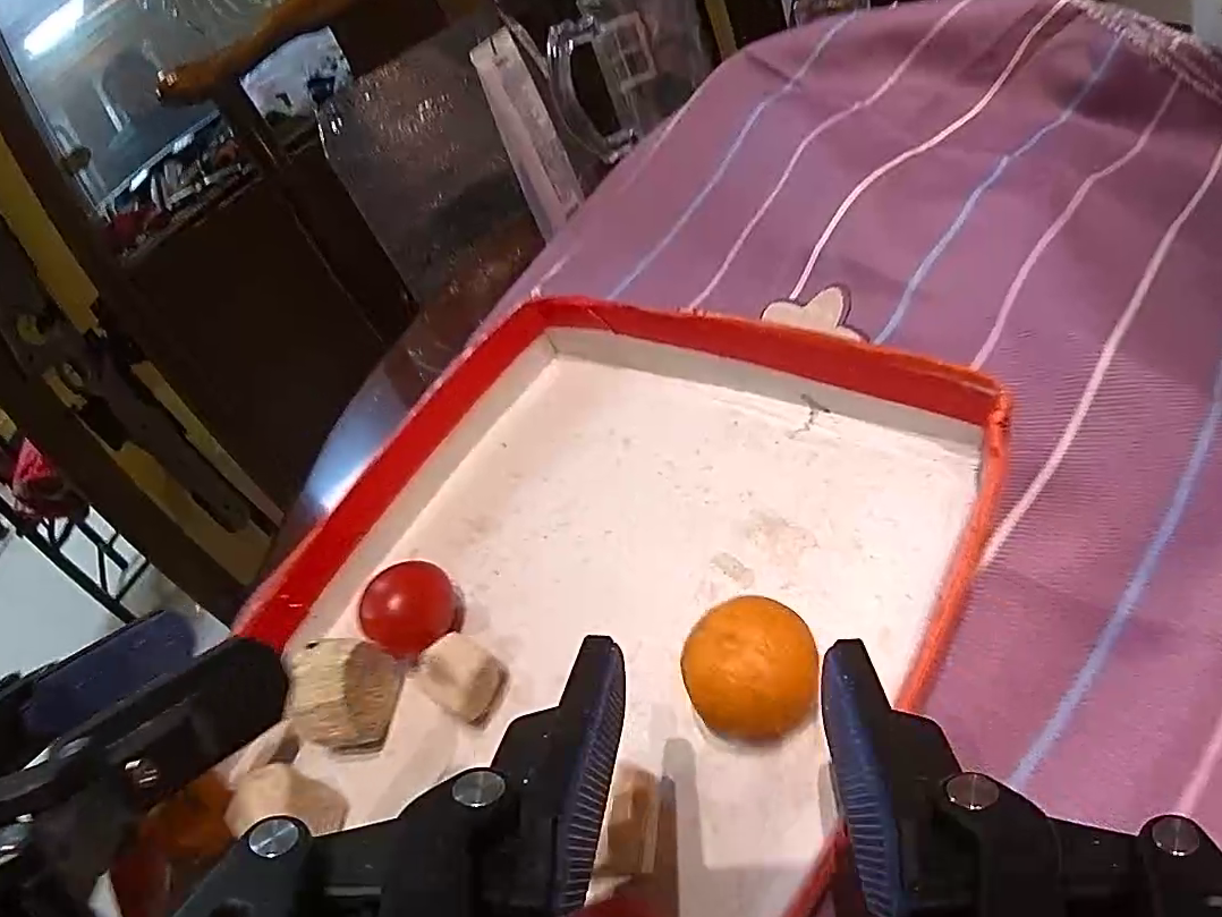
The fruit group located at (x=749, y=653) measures 0.03 m across.
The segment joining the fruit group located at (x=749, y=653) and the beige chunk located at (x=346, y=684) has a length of 0.12 m.
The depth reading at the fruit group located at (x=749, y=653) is 0.16 m.
